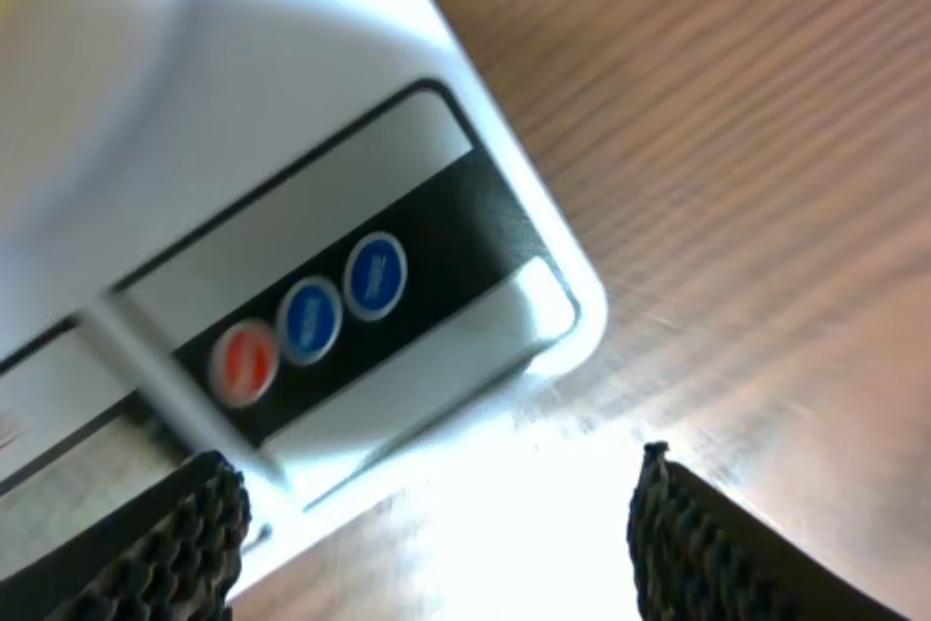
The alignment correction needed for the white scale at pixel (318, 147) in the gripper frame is two centimetres left and five centimetres up.
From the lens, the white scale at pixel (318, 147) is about eleven centimetres away.
